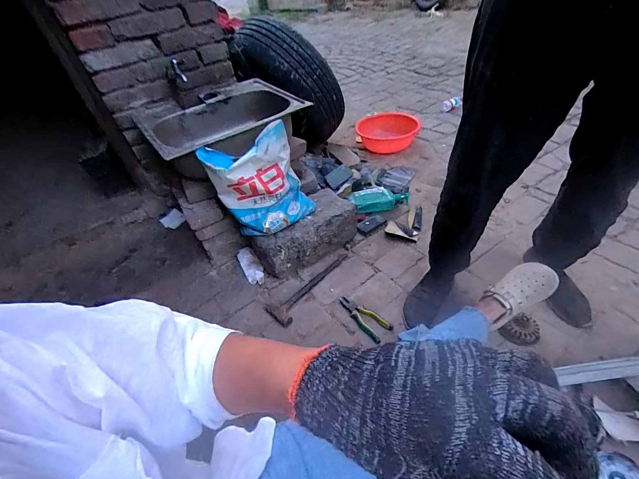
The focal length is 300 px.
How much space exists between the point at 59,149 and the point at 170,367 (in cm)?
163.7

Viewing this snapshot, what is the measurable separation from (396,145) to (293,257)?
3.381ft

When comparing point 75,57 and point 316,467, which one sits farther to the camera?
point 75,57

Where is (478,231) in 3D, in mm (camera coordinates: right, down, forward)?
(407, -20, 774)

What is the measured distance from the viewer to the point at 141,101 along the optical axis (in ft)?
3.766

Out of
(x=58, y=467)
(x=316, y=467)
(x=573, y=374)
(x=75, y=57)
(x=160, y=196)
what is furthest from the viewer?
(x=160, y=196)

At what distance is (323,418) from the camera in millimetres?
182

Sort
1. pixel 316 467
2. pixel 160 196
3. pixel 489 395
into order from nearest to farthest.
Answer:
pixel 489 395, pixel 316 467, pixel 160 196

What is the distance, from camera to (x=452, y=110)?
1.906 meters

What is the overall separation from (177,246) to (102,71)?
0.684 m

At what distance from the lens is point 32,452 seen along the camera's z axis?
182 mm

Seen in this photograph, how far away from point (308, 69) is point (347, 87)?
1361mm

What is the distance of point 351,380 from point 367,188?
1312mm

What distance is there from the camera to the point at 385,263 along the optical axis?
3.789ft

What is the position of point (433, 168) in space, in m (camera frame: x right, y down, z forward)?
(0.586, -0.362, 1.555)

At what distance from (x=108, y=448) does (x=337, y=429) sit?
0.577 ft

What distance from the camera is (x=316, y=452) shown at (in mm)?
474

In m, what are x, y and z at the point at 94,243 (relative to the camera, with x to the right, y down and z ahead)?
(-1.005, 0.019, 1.356)

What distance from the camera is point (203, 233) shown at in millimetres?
1145

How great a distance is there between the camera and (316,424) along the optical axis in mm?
186

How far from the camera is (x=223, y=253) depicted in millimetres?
1224

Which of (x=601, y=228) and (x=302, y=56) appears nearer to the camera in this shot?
(x=601, y=228)

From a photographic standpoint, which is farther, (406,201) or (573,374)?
(406,201)
